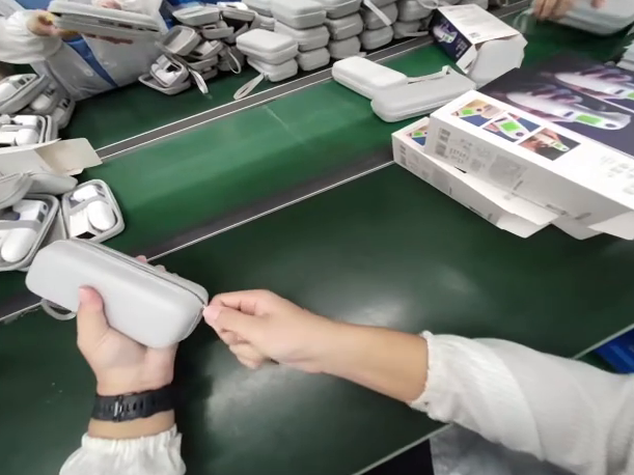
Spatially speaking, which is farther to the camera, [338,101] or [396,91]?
[338,101]

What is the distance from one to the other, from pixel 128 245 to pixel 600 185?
1.799 feet

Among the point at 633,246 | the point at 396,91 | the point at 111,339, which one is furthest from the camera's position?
the point at 396,91

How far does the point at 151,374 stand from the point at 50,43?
32.30 inches

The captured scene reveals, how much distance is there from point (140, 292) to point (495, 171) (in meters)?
0.377

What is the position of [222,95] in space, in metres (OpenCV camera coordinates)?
(-0.235, -0.466, 0.714)

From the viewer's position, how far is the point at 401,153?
451 mm

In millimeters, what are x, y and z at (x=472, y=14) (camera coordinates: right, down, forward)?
(331, -619, 610)

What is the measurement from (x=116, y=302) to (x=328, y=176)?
0.366m

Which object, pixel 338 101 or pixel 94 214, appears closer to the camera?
pixel 94 214

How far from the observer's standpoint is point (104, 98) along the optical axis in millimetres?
753

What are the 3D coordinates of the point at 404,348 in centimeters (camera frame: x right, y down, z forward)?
(7.1, 11.8, 30.7)

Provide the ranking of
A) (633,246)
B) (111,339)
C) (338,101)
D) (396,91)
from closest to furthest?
(111,339)
(633,246)
(396,91)
(338,101)

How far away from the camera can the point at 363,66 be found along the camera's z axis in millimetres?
571

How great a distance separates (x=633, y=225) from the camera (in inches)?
13.19

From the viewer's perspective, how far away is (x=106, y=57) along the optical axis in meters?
0.620

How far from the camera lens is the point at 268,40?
0.578 meters

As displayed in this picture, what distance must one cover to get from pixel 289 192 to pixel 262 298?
9.65 inches

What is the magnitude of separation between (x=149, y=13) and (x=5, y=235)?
66.3cm

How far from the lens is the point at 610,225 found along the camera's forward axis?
33.5cm

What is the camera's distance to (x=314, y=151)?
54.8cm

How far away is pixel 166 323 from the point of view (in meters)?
0.313
